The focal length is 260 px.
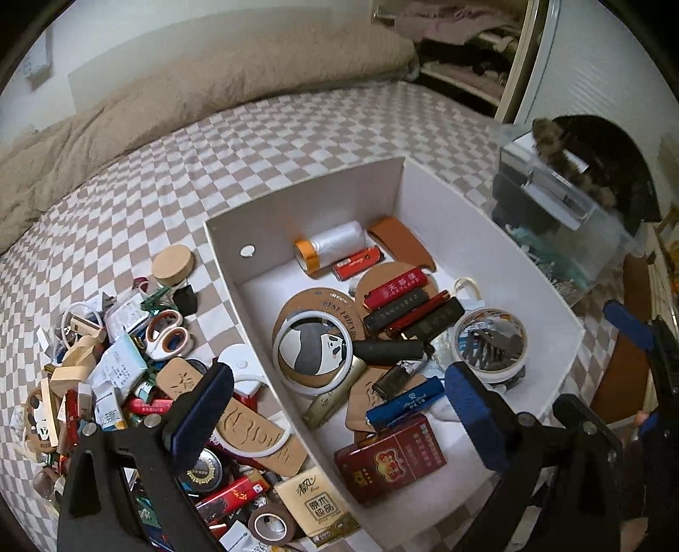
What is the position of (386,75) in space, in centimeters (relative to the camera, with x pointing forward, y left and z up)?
(76.1, -20.1, 86.3)

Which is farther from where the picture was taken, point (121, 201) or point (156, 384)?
point (121, 201)

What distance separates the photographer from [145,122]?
49.8 cm

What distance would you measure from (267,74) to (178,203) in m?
0.55

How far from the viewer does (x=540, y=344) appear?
226mm

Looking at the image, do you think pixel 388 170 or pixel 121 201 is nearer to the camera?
pixel 388 170

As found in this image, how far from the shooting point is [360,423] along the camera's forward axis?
0.706ft

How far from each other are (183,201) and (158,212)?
0.05 metres

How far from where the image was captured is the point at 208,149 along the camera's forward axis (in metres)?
0.51

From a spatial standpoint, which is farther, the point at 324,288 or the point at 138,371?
the point at 324,288

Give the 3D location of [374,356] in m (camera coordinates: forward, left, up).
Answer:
(0.241, -0.036, -0.062)

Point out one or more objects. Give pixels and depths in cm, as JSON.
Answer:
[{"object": "white box", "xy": [487, 263], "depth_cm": 26.7}]

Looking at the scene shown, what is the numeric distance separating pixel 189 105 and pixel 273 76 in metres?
0.27

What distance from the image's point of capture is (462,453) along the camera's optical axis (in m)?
0.21

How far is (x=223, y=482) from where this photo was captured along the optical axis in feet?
0.58

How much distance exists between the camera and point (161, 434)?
0.06 m

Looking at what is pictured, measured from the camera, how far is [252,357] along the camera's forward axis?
0.844 ft

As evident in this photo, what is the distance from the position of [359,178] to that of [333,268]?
11.7cm
